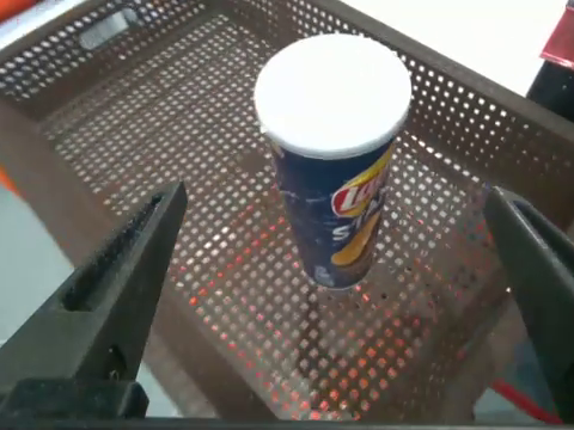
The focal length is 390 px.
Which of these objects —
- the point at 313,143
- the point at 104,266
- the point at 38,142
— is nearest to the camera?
the point at 104,266

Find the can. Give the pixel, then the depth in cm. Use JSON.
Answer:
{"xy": [334, 178], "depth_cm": 19.0}

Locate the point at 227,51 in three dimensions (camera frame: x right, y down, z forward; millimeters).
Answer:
(-75, -212, 522)

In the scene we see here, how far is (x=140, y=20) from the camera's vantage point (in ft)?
1.71

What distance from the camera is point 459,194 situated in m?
0.39

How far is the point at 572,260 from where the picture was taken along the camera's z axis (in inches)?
3.55

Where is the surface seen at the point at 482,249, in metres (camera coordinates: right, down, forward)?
(0.184, 0.032, 0.365)

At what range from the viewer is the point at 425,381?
315mm

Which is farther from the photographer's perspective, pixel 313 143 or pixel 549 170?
pixel 549 170

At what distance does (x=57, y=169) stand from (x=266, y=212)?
23.6cm

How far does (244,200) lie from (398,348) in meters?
0.21

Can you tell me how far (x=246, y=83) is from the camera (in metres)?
0.49

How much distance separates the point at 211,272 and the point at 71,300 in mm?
307

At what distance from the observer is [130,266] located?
91 millimetres

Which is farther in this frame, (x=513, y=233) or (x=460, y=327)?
(x=460, y=327)

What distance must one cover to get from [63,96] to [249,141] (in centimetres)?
23.9

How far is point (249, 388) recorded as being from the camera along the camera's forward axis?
12.94 inches

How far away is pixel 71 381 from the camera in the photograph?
66mm
